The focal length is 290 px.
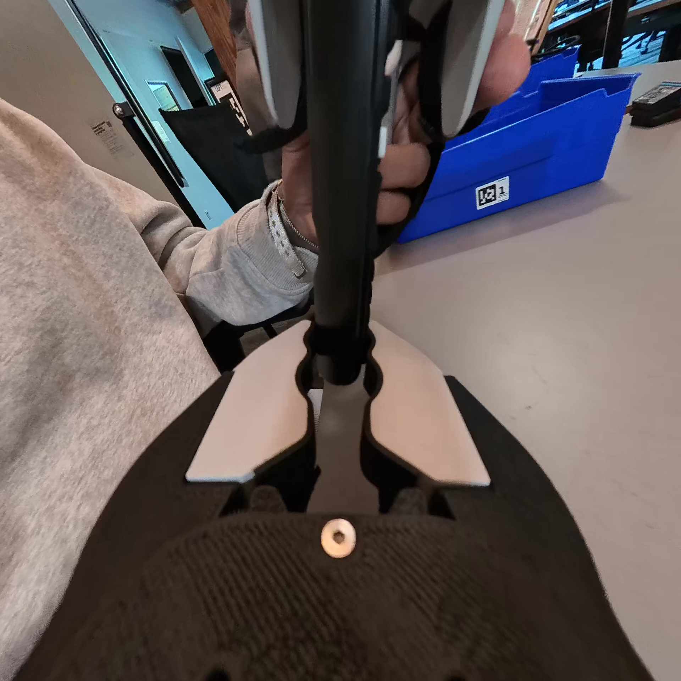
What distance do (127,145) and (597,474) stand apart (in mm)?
4534

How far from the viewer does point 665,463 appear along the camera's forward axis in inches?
5.60

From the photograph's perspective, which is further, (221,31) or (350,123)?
(221,31)

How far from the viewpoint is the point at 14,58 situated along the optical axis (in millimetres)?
2663

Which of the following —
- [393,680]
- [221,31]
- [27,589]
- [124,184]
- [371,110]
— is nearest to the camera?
[393,680]

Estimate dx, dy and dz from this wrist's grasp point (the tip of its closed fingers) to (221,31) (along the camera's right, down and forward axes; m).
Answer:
(-0.546, -1.411, 1.163)

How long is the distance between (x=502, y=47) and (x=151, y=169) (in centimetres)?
431.0

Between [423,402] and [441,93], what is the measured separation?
11.9 centimetres

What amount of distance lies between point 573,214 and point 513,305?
0.18 metres

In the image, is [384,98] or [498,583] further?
[384,98]

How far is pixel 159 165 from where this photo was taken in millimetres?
636

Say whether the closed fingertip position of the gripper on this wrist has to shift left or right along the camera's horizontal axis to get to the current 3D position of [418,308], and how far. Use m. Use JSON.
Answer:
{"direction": "right", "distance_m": 0.084}

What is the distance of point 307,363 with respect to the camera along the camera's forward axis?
0.333 ft

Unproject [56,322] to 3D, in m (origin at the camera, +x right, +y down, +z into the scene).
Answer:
(-0.219, -0.014, 0.220)

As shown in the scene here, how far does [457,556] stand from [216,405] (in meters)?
0.07

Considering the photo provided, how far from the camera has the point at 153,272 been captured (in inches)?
11.28

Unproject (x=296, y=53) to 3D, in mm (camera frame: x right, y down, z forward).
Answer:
(-17, -107, 107)

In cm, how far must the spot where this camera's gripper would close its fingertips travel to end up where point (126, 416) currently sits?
21.0

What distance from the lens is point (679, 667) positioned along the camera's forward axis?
10.1cm

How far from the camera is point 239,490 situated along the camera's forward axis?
0.206 feet

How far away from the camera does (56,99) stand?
9.417 feet

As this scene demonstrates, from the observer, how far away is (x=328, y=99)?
73mm

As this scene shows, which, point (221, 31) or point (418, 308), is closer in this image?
point (418, 308)

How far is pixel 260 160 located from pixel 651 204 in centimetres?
127.2

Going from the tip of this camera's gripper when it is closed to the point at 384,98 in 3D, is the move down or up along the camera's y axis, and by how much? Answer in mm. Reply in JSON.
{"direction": "up", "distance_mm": 56}

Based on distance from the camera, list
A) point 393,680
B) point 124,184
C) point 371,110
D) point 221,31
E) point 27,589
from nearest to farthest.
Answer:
point 393,680 < point 371,110 < point 27,589 < point 124,184 < point 221,31

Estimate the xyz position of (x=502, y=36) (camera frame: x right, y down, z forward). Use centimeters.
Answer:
(6.1, -11.5, 10.8)
